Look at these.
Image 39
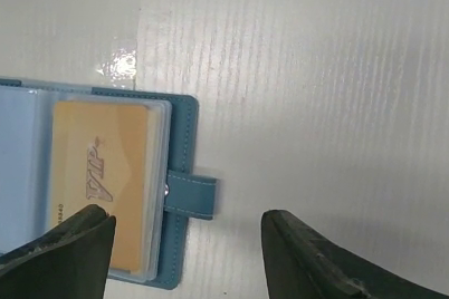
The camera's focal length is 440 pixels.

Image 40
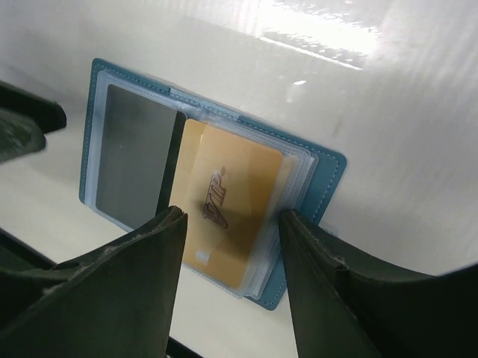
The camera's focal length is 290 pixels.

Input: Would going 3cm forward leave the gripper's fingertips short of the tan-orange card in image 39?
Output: yes
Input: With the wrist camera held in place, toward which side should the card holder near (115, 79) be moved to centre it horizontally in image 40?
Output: right
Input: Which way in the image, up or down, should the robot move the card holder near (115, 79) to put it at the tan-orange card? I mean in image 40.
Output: down
